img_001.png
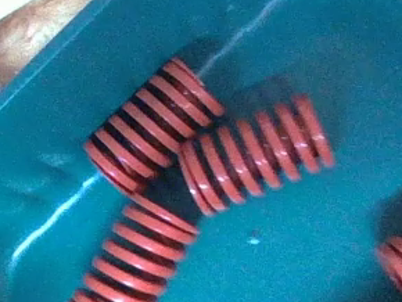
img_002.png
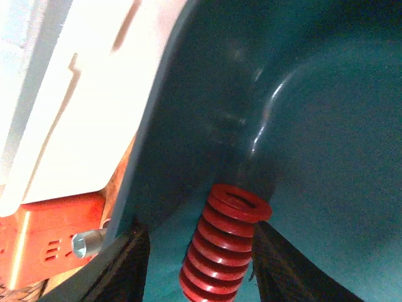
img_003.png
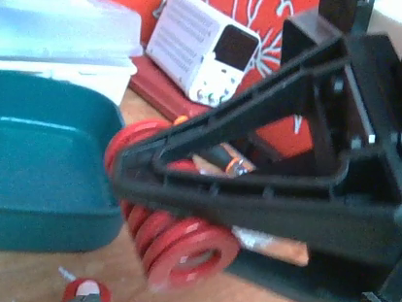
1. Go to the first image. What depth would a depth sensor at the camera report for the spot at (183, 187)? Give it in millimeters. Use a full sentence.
The estimated depth of the spot at (183, 187) from the camera is 221 mm.
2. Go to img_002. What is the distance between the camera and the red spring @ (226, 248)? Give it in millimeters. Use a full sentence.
The camera sees the red spring @ (226, 248) at a depth of 100 mm.
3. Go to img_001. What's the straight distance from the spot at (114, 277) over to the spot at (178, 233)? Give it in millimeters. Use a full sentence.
A string stretched from the spot at (114, 277) to the spot at (178, 233) would measure 28 mm.
